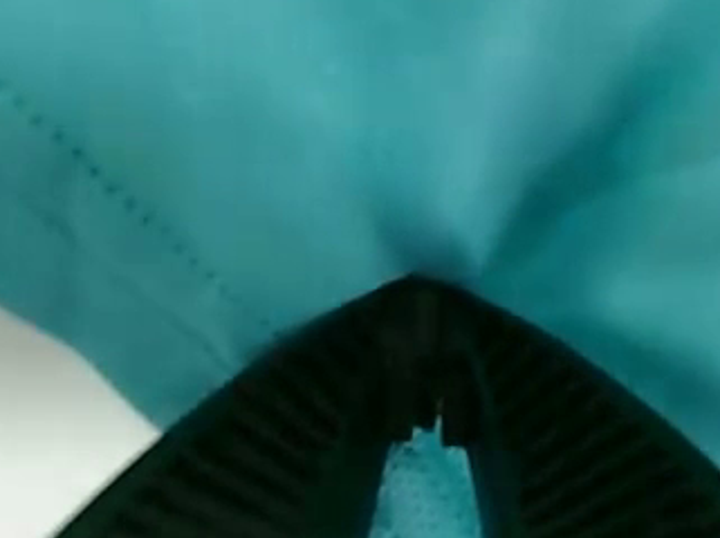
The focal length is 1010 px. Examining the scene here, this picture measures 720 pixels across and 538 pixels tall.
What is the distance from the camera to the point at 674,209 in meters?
0.115

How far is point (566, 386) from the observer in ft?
0.343

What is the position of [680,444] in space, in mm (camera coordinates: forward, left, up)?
(97, -31, -17)

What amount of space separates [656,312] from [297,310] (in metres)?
0.043

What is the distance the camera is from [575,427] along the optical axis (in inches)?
3.94

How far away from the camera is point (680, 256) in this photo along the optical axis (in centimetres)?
11.7

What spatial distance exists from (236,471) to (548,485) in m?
0.029

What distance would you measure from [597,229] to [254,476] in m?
0.049

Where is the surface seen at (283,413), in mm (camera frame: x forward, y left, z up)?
(104, 7, -14)

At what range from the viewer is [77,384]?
11.4cm

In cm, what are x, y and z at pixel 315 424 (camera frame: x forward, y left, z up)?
(10.2, 0.4, -1.5)

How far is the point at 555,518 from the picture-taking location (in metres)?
0.091

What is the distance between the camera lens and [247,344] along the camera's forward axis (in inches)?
4.92

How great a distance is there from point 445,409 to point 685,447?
28 mm

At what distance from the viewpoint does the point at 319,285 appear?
0.123 m

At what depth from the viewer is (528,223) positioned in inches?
4.68

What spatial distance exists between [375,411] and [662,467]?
1.22 inches

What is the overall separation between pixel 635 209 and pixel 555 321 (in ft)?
0.056
